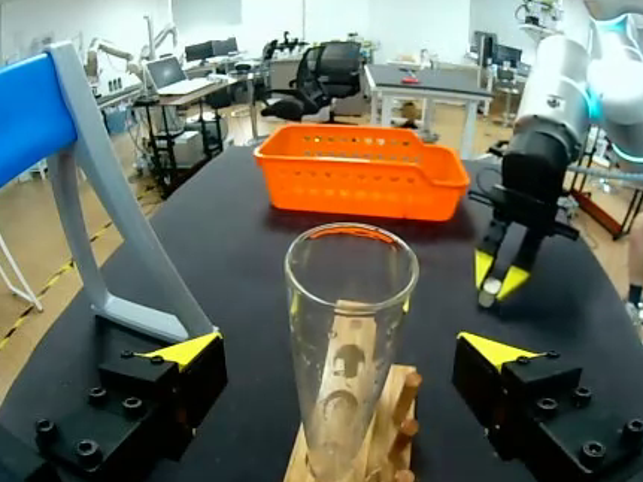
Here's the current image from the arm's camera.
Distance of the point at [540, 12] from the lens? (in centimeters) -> Depth: 130.9 cm.
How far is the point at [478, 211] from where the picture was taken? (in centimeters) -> Around 44.6 cm.
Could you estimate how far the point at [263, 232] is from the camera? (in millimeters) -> Its depth is about 417 mm.
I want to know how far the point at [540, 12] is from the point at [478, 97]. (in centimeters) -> Estimated: 95.8 cm.
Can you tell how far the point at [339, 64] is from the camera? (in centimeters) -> The camera is 281.3 cm from the point at [339, 64].
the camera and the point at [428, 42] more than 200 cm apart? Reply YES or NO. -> YES
